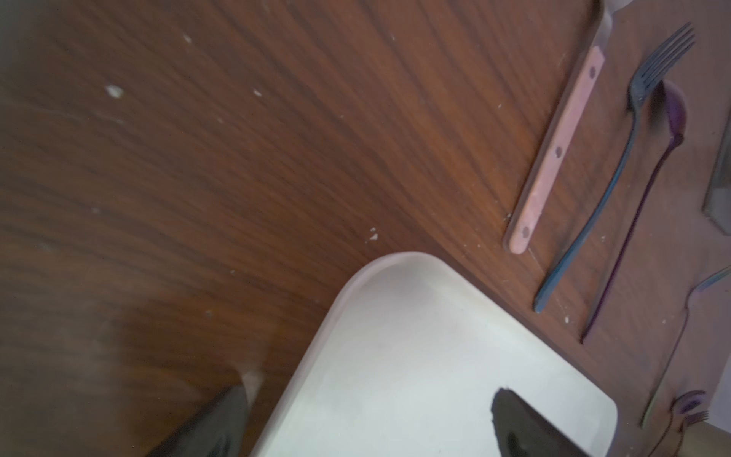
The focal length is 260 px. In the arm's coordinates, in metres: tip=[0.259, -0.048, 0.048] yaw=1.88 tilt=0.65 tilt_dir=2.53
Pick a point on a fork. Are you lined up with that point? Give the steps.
Fork: pixel (645, 80)
Spot straight below the gripper: (337, 362)
Gap right in the image: about 0.248 m
Gap up in the image: about 0.160 m
Image right, in the arm's axes = (cos(yaw), sin(yaw)) = (cos(1.88), sin(1.88)) = (-0.304, 0.953)
Image up, in the arm's axes = (-sin(yaw), cos(yaw)) = (-0.953, -0.304)
Move = gap right * image right + gap up * image up = 0.248 * (-0.304, 0.953) + 0.160 * (-0.953, -0.304) = (-0.228, 0.188) m
New position = tip + move = (0.259, -0.048) + (-0.228, 0.188) = (0.031, 0.140) m
Distance to move = sqrt((-0.228)^2 + 0.188^2) = 0.296 m
Lined up (within 0.02 m)? 0.296 >= 0.02, so no
